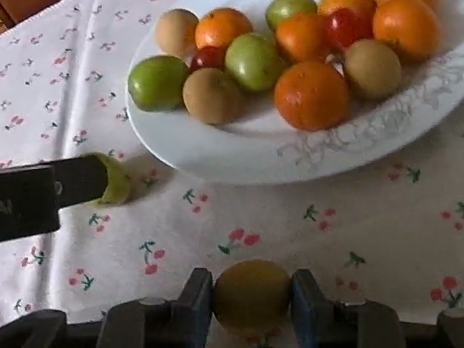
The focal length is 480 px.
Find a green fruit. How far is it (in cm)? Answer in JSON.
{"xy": [156, 78], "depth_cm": 23.4}
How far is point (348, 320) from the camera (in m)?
0.10
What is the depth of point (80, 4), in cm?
40.4
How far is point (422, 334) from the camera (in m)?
0.09
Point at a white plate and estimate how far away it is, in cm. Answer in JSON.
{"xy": [256, 149], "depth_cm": 21.5}
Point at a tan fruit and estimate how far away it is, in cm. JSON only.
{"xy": [371, 64], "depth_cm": 20.3}
